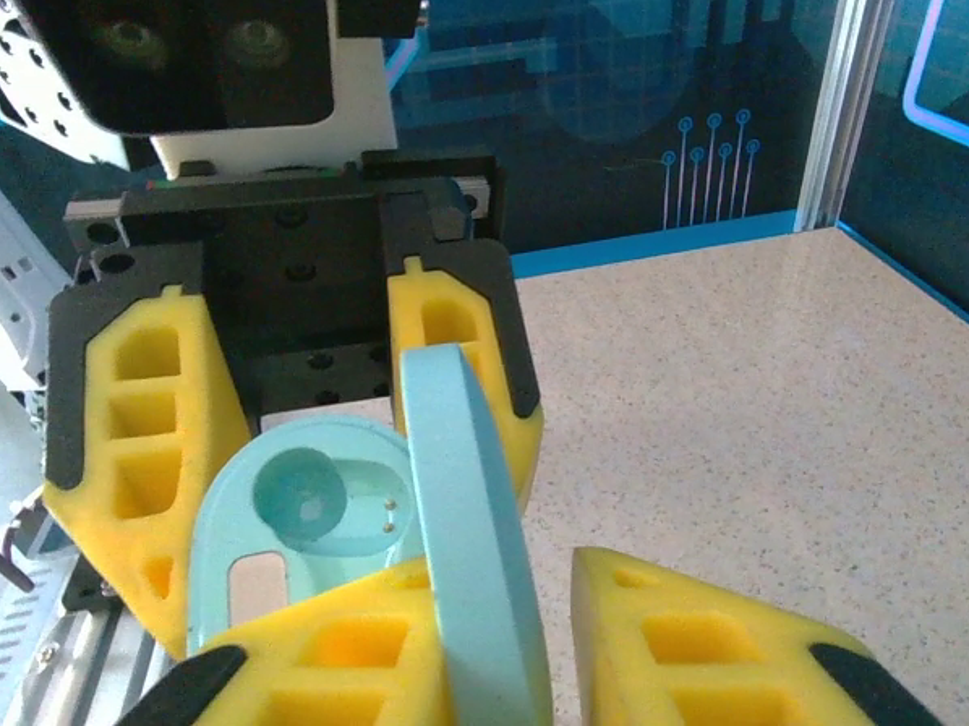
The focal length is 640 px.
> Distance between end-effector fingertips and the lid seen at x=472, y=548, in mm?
Looks like 29 mm.
